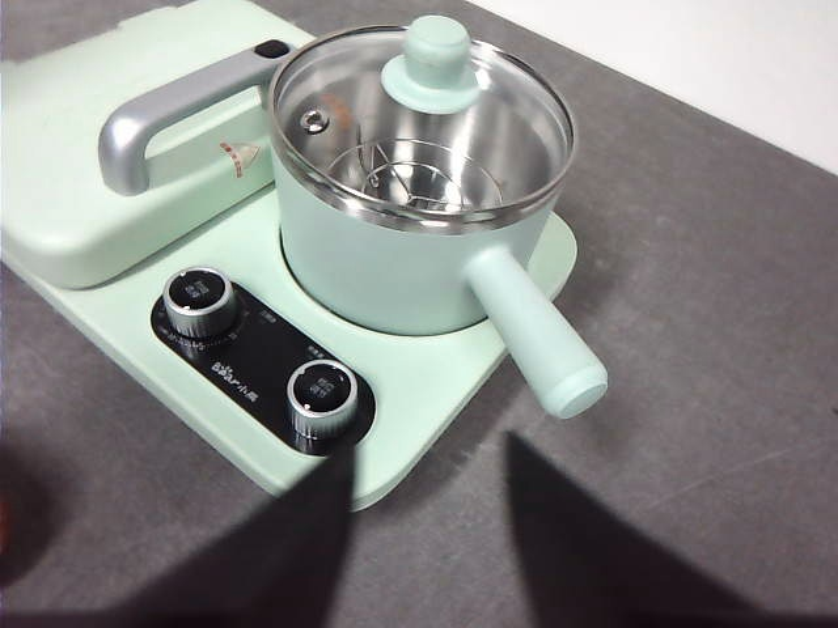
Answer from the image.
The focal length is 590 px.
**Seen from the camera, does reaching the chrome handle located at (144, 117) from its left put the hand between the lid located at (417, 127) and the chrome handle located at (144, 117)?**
no

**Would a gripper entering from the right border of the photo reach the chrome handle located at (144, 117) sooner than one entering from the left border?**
no

